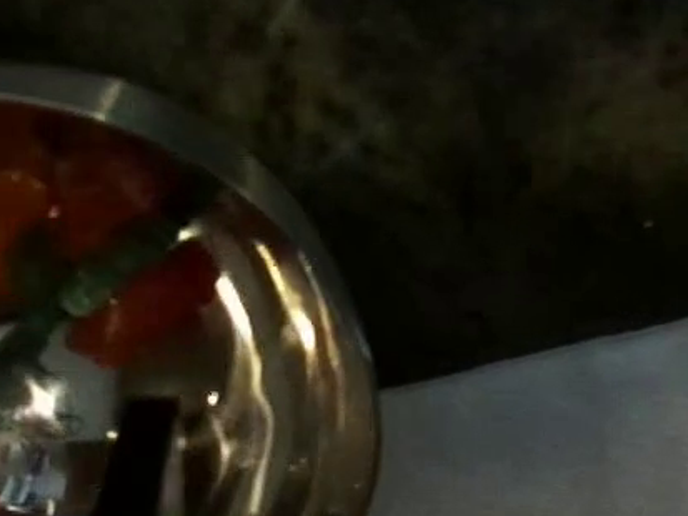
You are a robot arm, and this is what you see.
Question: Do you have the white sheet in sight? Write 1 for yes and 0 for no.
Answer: 1

